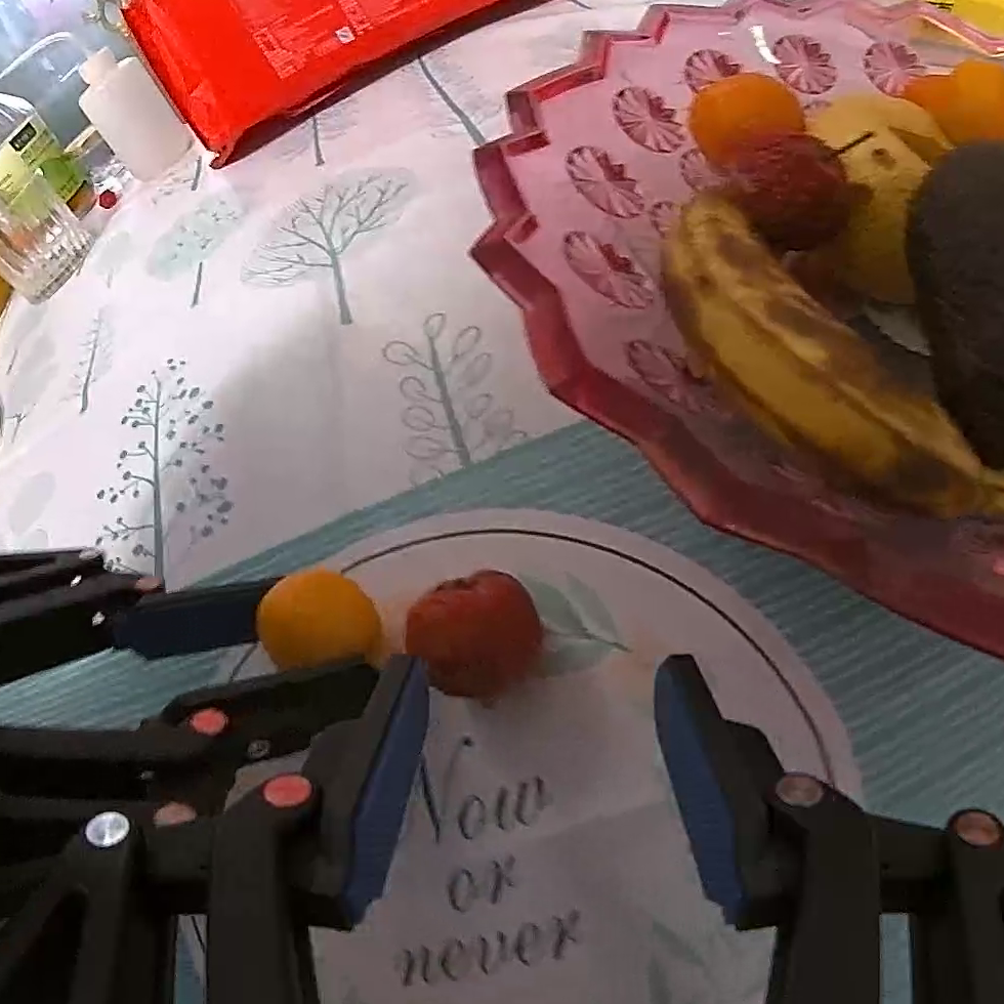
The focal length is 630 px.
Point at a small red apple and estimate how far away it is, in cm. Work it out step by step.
Position in the image: (477, 631)
Endpoints: (440, 584), (511, 686)
Span in the image = √((511 − 440)² + (686 − 584)²) = 124 px
True span ≈ 2.9 cm
Distance from the camera = focal length × true span / span in the image = 630 × 2.9 / 124 = 14.7 cm
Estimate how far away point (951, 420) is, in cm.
11.2
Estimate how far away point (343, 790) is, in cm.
7.7
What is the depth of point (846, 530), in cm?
9.1
